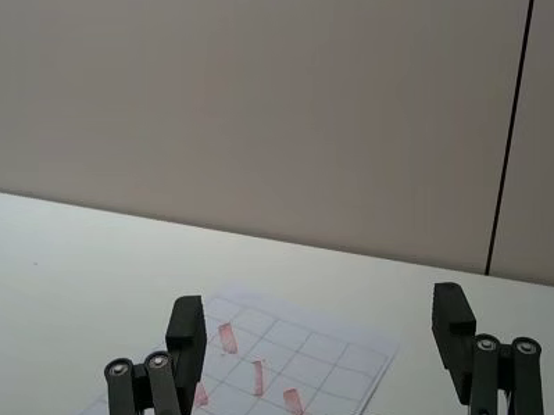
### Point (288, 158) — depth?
Around 66.8 centimetres.

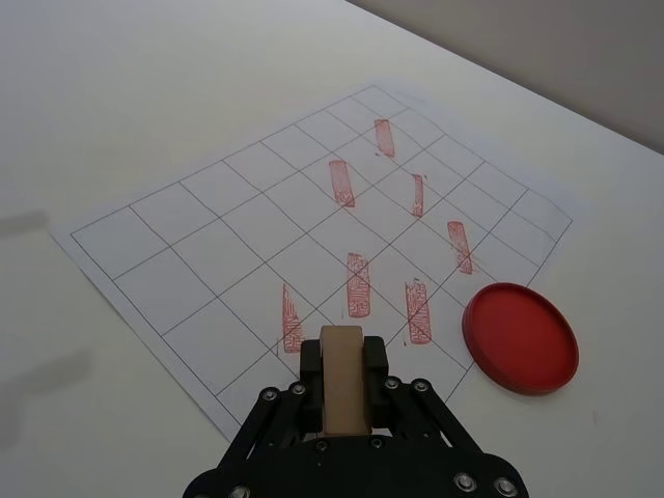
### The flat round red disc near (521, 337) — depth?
Around 22.9 centimetres.

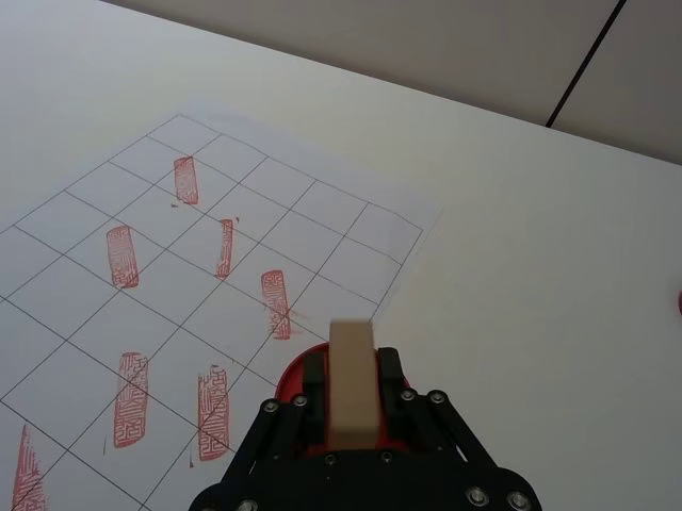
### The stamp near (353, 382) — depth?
Around 15.0 centimetres.

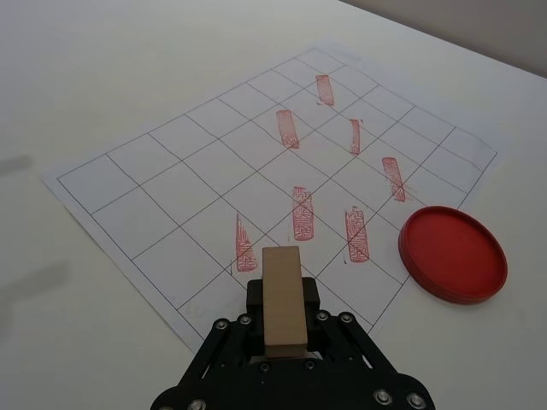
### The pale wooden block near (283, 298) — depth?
Around 15.1 centimetres.

